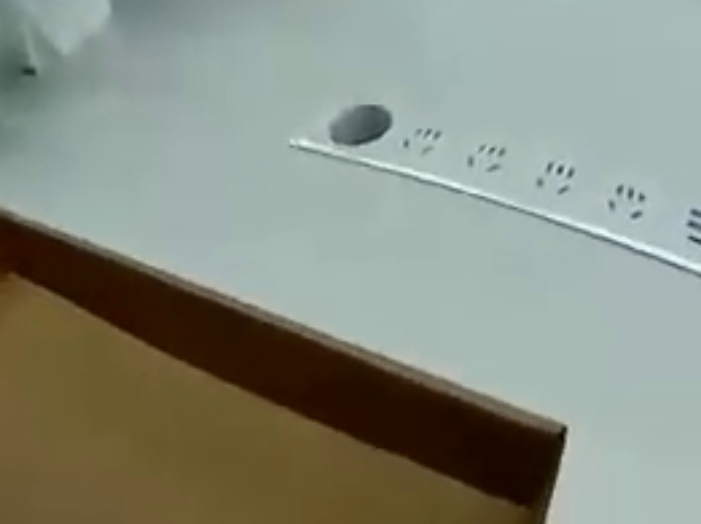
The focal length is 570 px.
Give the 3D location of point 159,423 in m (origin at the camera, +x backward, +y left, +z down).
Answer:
(-0.171, 0.064, 0.048)

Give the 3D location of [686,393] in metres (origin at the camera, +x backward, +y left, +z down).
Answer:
(-0.232, -0.160, 0.060)

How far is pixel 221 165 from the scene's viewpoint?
1.297 feet

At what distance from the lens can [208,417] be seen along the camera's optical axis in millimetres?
169

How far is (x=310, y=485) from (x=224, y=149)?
30.6 cm

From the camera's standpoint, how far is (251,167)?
1.263 ft

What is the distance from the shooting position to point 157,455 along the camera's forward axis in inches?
6.46

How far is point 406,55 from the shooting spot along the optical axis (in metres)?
0.452

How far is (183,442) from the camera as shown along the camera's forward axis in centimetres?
16.5

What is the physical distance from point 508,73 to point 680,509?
33.9 cm

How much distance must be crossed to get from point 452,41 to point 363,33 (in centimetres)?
8.2

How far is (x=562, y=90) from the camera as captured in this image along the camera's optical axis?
39.7cm

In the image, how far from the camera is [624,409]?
23.3 cm

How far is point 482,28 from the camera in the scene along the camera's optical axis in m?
0.471

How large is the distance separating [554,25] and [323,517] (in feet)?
1.539

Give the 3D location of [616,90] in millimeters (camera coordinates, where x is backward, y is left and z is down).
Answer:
(-393, -195, -142)
